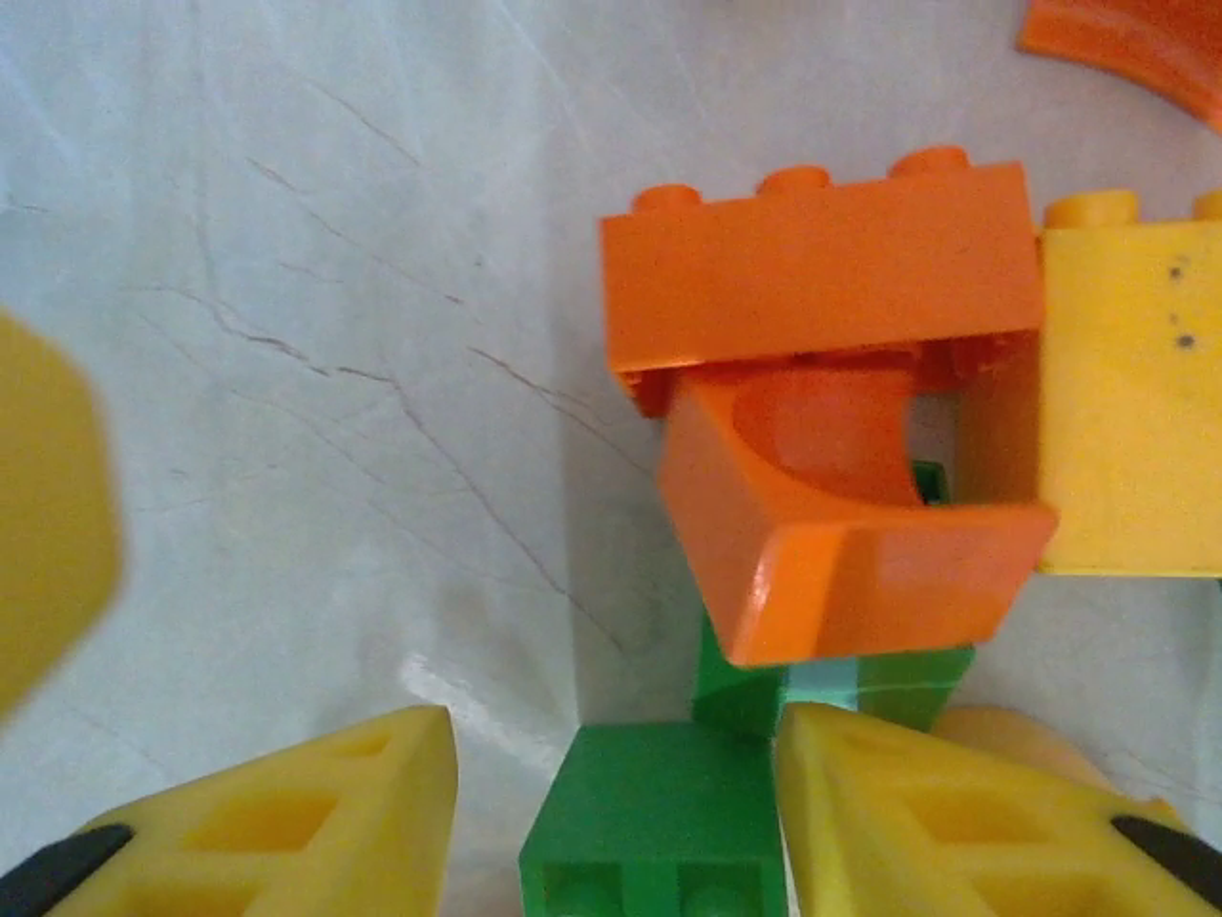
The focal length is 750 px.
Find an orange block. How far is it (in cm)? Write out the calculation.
Position in the image: (821, 268)
Opposite edges: (607, 313), (1030, 214)
Size in pixels = sqrt((1030 - 607)^2 + (313 - 214)^2) = 434 px
Real size ≈ 4.8 cm
Distance from the camera = focal length * real size / size in pixels = 750 * 4.8 / 434 = 8.3 cm
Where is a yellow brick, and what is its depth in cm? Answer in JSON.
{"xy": [1127, 402], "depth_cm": 8.0}
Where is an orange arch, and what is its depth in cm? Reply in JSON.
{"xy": [841, 545], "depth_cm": 7.2}
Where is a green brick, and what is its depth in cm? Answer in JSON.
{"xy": [646, 841], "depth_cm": 9.0}
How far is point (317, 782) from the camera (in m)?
0.07
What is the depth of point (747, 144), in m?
0.12
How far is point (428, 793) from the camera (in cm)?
8.4
